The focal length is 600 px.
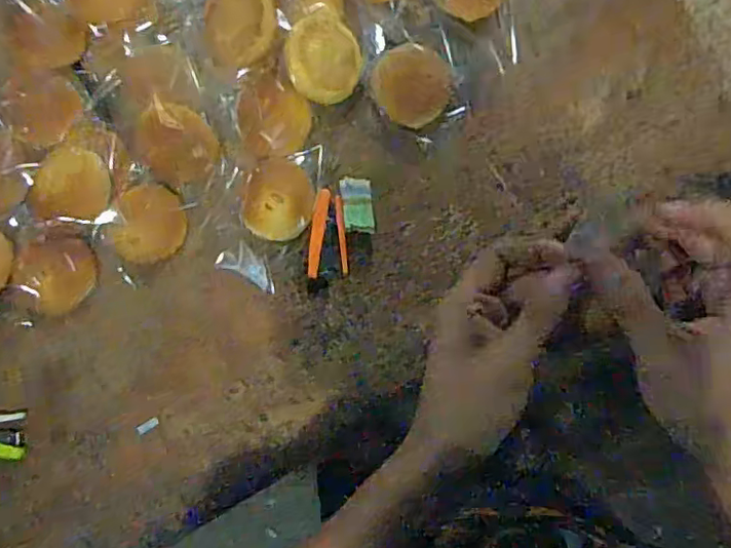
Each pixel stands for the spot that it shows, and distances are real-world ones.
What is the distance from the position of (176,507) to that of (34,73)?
52.5cm

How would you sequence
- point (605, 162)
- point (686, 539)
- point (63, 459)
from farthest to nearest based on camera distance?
point (605, 162) → point (63, 459) → point (686, 539)

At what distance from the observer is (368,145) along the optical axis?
28.39 inches

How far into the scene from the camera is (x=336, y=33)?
703 mm

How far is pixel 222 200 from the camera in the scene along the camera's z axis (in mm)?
703

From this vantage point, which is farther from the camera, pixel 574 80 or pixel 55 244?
pixel 574 80

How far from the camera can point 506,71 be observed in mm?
739

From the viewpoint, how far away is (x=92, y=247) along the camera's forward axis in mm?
690

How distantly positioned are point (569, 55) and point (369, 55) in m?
0.24

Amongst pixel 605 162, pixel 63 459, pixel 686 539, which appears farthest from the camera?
pixel 605 162

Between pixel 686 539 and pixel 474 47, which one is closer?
pixel 686 539

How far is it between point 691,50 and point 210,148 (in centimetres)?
58.2

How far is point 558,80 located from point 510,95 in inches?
2.39

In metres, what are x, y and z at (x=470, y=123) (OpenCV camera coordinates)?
(0.121, -0.174, 0.731)

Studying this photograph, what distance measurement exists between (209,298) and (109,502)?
10.04 inches

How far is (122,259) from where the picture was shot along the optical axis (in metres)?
0.69

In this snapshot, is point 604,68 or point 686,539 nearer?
point 686,539

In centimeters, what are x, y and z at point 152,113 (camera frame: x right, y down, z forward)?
(-24.3, -18.0, 69.2)

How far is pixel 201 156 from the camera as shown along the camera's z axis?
2.295 feet

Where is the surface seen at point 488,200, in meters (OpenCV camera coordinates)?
(0.141, -0.083, 0.719)

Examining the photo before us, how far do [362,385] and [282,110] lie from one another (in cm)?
32.7

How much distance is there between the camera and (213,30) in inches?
26.78

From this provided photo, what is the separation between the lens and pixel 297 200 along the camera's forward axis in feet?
2.30
